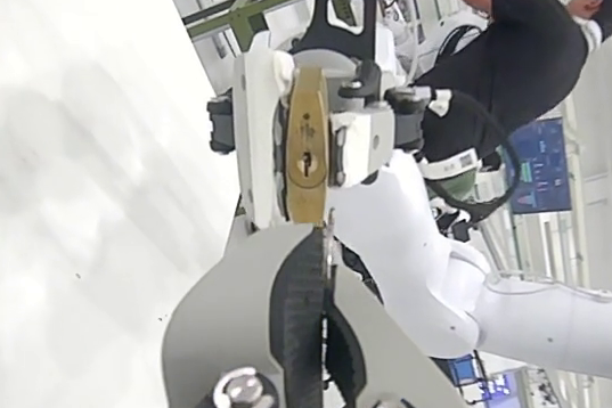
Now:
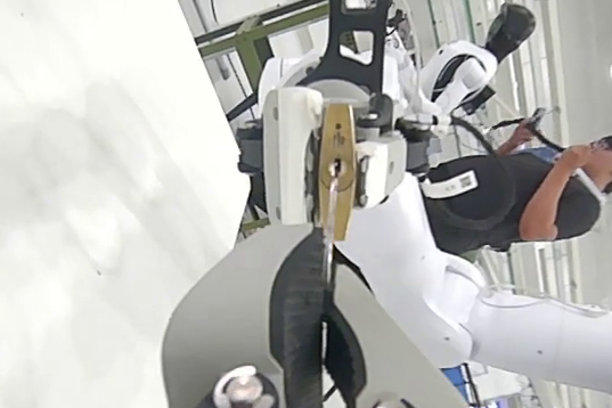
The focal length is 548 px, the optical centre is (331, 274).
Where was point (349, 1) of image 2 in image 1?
out of view
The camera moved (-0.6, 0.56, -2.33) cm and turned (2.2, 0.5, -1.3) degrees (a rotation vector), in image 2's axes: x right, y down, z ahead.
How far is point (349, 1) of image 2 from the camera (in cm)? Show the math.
In image 1: out of view, so can't triangulate
Estimated depth ≈ 29.0 cm
